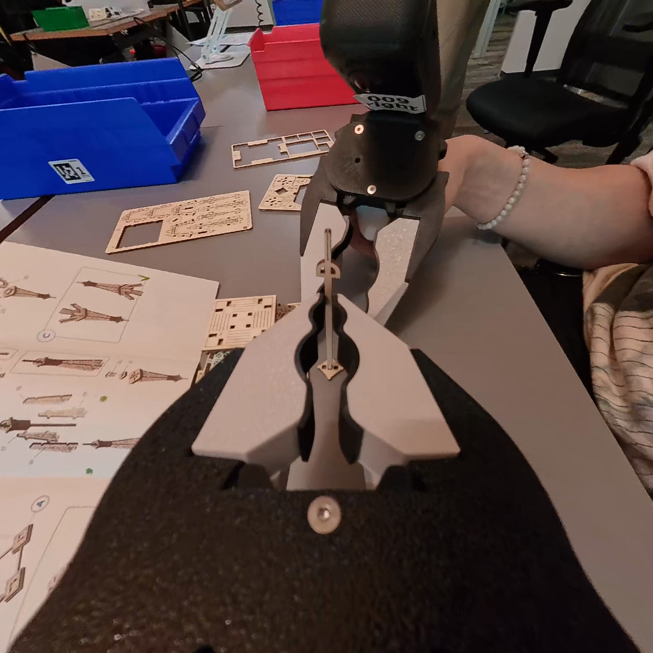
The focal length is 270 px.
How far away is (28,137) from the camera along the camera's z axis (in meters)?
0.335

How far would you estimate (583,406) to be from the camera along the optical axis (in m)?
0.181

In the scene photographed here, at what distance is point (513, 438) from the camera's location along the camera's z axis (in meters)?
0.172

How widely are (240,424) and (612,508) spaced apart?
20.6 cm

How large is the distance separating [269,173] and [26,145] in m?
0.298

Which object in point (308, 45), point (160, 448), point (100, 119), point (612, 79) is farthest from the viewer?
point (612, 79)

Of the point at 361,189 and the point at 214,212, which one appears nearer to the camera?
the point at 361,189

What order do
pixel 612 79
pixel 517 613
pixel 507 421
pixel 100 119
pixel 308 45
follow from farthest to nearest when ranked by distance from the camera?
1. pixel 612 79
2. pixel 308 45
3. pixel 100 119
4. pixel 507 421
5. pixel 517 613

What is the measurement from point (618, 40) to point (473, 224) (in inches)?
61.17

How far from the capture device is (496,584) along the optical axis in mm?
42

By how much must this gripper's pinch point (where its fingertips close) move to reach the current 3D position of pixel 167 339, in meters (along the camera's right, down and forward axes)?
(-0.128, 0.025, 0.067)

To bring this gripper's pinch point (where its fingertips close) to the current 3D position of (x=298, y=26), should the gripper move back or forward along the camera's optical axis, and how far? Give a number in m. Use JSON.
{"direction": "forward", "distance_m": 0.470}

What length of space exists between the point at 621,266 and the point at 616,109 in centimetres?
125.3

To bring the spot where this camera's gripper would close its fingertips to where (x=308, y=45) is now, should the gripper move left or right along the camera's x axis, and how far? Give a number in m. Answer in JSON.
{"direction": "left", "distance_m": 0.033}

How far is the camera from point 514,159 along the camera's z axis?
0.240 m

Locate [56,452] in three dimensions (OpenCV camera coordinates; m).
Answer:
(-0.162, 0.076, 0.165)

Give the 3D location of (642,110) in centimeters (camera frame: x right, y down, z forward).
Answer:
(100.3, -68.4, 86.8)

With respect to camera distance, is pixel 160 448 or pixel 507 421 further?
pixel 507 421

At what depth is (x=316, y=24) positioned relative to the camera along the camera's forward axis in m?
0.619

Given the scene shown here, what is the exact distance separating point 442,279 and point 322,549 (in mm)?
253

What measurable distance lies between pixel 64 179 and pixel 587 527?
0.638m

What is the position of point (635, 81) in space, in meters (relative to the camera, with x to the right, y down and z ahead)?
(1.159, -0.918, 1.027)

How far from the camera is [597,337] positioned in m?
0.232

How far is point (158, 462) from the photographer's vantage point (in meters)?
0.062

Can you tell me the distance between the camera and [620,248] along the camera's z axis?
268mm

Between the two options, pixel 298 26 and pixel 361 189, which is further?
pixel 298 26

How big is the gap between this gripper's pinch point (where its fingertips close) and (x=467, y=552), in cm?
12.1
